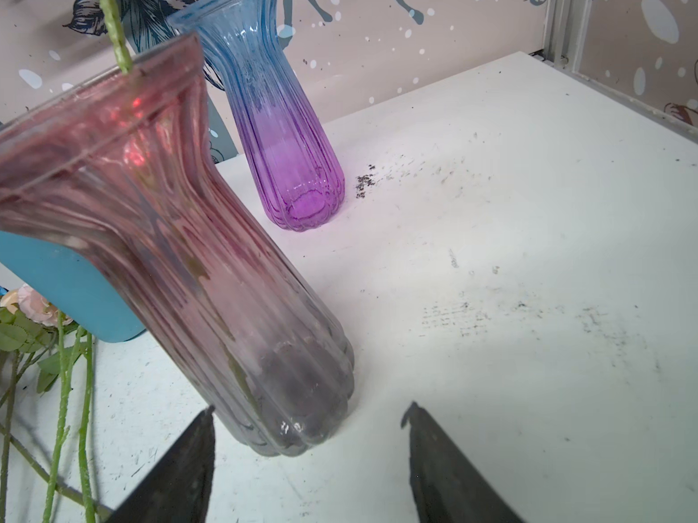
If I wanted my jaws lined up with the thin stem at pixel (12, 382), how far would I slide sideways? Give it in inches. Round it. Digits only. Positive means right.
=> -14
What's the approach distance from the fingertips to the pink vase at pixel (96, 176)? Give it in inches. Round it. Digits only.
=> 1
The pink vase at pixel (96, 176): left or right of the hand?
=> left
Give the up/down error between the gripper's forward axis and the pink vase at pixel (96, 176), measured in the wrist camera view. Give it in inches. Round it. Digits only. Count down as positive.
=> -3
How far off is the thin stem at pixel (12, 382) from whoever took this picture? Give it in inches. Round it. Digits only.
=> 14
